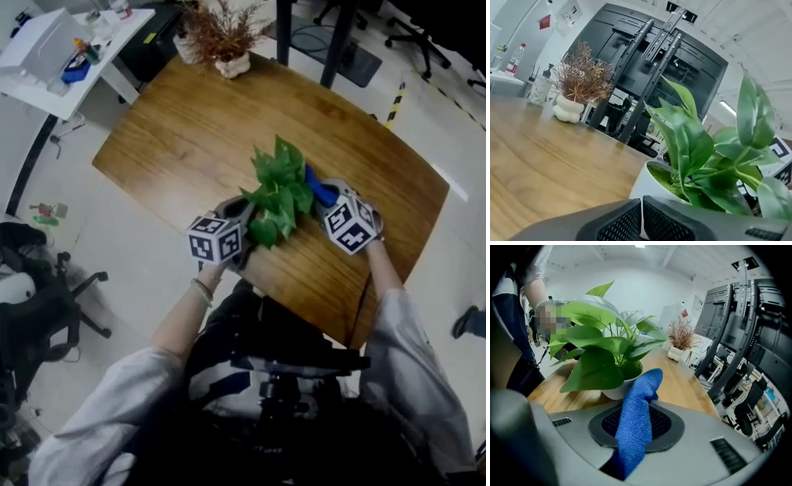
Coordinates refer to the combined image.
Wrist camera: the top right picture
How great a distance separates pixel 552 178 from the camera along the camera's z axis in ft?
0.435

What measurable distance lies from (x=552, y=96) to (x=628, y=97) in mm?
1538

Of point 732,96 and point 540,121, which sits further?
point 732,96

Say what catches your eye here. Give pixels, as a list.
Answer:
- white flower pot (656,185)

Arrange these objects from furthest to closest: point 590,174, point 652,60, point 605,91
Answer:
point 652,60, point 605,91, point 590,174

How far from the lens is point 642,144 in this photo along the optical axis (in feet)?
7.008

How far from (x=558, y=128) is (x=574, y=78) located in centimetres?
17.1

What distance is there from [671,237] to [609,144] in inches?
15.00

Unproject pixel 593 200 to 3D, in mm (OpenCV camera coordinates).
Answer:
(-71, 114, 134)

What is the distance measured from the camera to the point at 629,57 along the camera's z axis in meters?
0.680

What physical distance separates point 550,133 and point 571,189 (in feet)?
0.631

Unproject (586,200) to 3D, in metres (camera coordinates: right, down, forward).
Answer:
(-0.079, 0.110, 0.129)

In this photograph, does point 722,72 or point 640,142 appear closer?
point 722,72

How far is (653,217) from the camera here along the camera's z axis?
0.075m

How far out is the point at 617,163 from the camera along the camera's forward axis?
0.296 metres

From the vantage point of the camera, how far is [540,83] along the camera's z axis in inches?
14.38

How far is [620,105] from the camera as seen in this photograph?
5.748 ft

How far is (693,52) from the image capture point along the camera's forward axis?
73.1cm
